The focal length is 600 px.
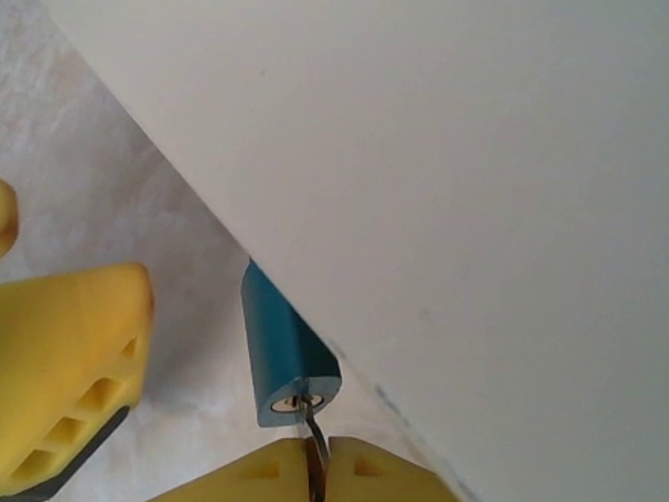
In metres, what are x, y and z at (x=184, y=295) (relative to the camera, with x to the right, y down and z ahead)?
(-0.053, 0.016, 0.208)

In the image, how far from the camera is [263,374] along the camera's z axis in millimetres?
90

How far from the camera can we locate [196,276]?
20.6 cm

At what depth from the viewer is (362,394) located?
0.149 m

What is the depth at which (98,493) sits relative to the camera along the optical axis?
0.212 m

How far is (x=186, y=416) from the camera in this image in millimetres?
191

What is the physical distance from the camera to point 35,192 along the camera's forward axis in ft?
1.073

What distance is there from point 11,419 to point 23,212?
223mm

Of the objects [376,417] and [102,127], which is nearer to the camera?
[376,417]

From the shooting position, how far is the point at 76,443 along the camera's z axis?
0.494 ft

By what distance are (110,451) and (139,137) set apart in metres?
0.133

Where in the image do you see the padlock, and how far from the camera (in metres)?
(280,347), 0.088 metres

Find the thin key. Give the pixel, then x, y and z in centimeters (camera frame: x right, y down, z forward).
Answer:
(313, 440), at (-0.3, 2.8, 8.8)

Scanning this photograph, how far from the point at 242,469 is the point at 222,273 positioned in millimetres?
123

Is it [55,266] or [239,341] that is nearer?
[239,341]

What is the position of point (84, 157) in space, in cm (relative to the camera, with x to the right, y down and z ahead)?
(-12.7, -4.7, 29.5)

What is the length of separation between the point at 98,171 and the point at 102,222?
3.2 cm

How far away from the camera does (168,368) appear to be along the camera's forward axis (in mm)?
204

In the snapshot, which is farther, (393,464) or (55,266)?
(55,266)
